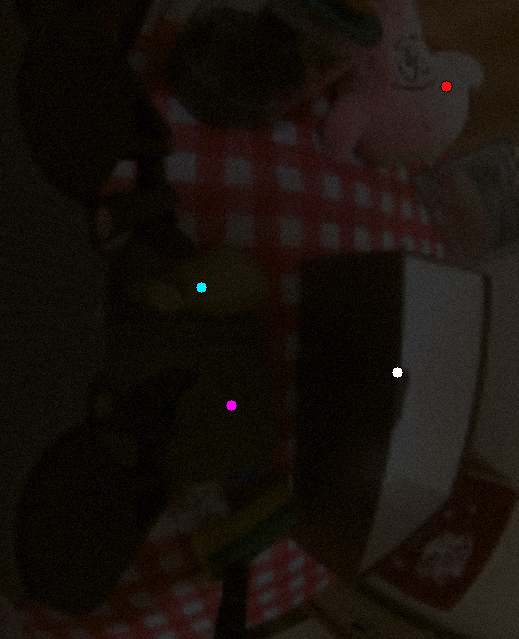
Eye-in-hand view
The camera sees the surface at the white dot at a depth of 20.3 cm.
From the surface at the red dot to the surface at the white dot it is 28.8 cm.
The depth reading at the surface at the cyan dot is 20.5 cm.
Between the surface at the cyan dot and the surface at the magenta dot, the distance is 9.7 cm.
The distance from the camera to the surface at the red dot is 20.0 cm.
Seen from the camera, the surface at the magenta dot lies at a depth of 23.8 cm.
